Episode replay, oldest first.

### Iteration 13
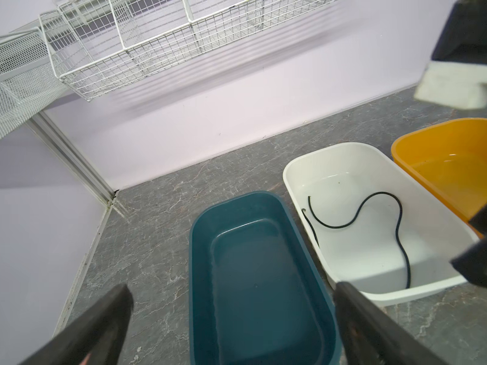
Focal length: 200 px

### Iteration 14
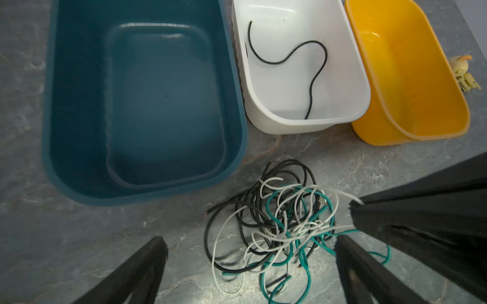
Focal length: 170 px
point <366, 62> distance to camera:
230 mm

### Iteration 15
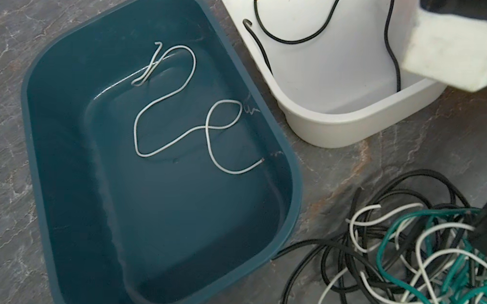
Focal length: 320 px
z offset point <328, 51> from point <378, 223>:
73 mm
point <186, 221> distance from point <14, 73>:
281 mm

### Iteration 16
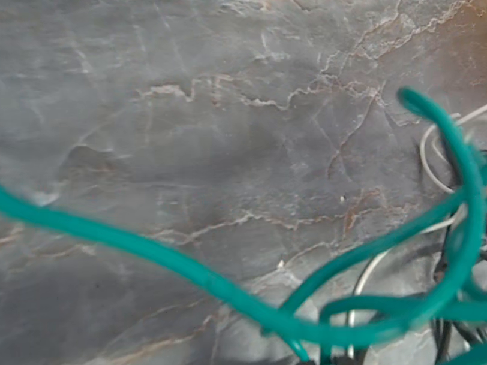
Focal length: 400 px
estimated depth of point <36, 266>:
108 mm
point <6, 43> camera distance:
113 mm
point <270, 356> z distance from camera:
127 mm
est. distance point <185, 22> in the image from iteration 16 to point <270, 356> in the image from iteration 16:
102 mm

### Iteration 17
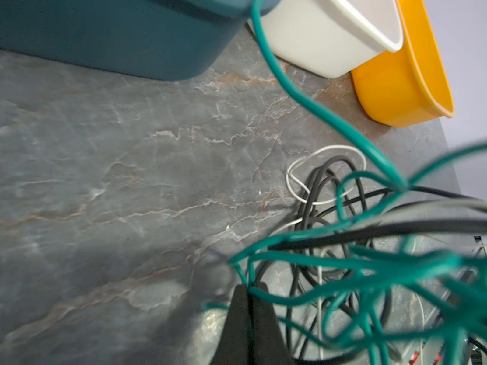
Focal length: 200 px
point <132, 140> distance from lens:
105 mm
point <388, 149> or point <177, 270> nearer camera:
point <177, 270>
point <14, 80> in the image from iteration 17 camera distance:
85 mm
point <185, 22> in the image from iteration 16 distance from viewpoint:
134 mm
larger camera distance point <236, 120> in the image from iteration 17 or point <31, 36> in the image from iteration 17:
point <236, 120> in the image from iteration 17
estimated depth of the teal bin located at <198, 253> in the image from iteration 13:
333 mm
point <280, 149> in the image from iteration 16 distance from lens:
141 mm
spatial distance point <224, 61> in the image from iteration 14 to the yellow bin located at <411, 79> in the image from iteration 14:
344 mm
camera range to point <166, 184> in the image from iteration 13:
567 mm
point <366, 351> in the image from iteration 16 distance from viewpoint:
140 mm
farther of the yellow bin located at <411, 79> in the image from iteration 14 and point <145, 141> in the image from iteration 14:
the yellow bin located at <411, 79> in the image from iteration 14
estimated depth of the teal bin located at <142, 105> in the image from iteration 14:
216 mm
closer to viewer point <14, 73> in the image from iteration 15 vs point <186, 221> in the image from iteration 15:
point <186, 221> in the image from iteration 15
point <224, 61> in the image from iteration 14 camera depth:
208 mm
